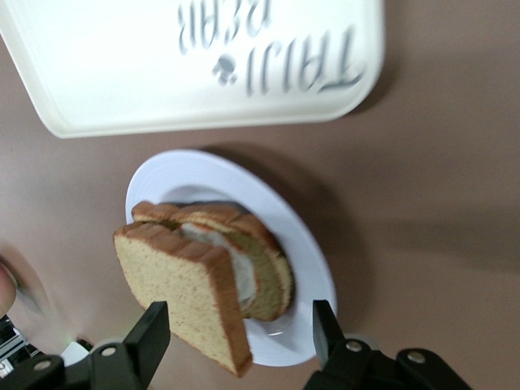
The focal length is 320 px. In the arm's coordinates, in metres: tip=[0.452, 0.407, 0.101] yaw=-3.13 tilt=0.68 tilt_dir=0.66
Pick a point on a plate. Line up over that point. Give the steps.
Plate: at (303, 246)
Where the gripper would land: (299, 241)
Gap right in the picture: about 0.003 m
Gap up in the picture: about -0.004 m
Picture right, in the arm's axes = (cos(yaw), sin(yaw)) = (cos(-3.13), sin(-3.13)) = (-1.000, -0.012)
Picture up, in the arm's axes = (-sin(yaw), cos(yaw)) = (0.012, -1.000)
Move = gap right * picture right + gap up * picture up = 0.003 * (-1.000, -0.012) + (-0.004) * (0.012, -1.000) = (-0.003, 0.004) m
Goal = tip + move = (0.452, 0.407) + (-0.003, 0.004) = (0.449, 0.411) m
Distance to move = sqrt((-0.003)^2 + 0.004^2) = 0.005 m
Lined up already (within 0.02 m)? 0.005 < 0.02, so yes
